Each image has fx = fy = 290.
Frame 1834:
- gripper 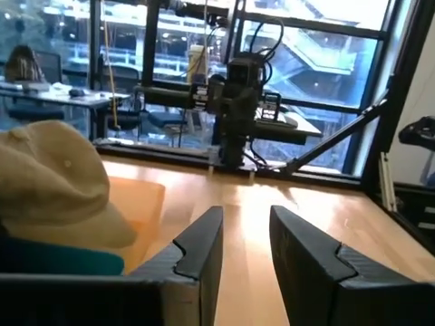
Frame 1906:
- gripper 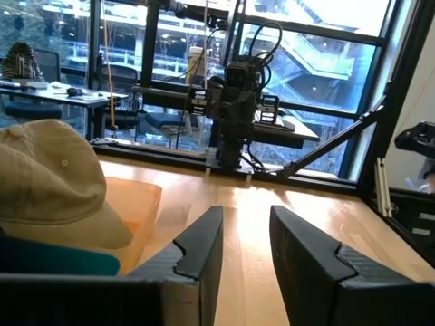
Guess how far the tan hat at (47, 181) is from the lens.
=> 29.5 cm
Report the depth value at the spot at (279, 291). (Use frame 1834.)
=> 36.2 cm
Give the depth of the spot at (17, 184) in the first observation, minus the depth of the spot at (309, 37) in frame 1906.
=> -274.2 cm
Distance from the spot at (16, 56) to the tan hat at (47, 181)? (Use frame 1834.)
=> 252.6 cm
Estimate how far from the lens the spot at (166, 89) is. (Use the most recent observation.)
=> 125.4 cm
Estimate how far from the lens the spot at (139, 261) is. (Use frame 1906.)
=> 38.5 cm
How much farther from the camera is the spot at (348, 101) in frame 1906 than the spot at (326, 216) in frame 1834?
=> 255.4 cm
